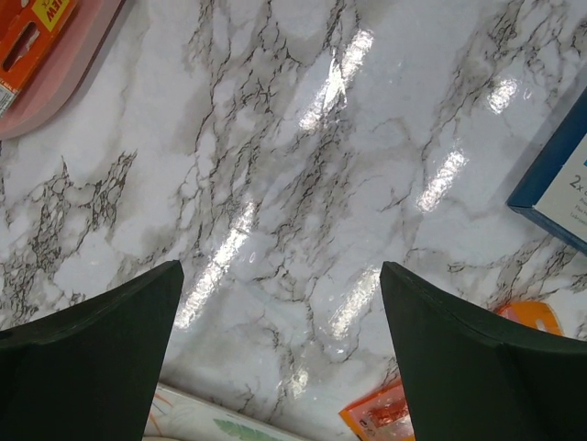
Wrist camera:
Prompt: What's the straight distance from pixel 462,323 over to pixel 28,391, in centimetres? Format: JSON
Response: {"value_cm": 9.0}

Prompt: From the camera's point of view, which is nearer: pixel 530,155 or pixel 462,323? Format: JSON
Response: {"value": "pixel 462,323"}

Prompt: From the camera's point of view, is pixel 200,208 more than 40 centimetres away? Format: JSON
Response: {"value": false}

Prompt: Give the depth of pixel 405,212 relative to the camera. Use centimetres. Format: JSON
Response: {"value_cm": 27.3}

Prompt: 20 centimetres — is pixel 13,203 closer than that to the camera? Format: JSON
Response: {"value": false}

Prompt: Pixel 515,286 and pixel 530,155: distance, in centimetres? Format: JSON
Response: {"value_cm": 10.0}

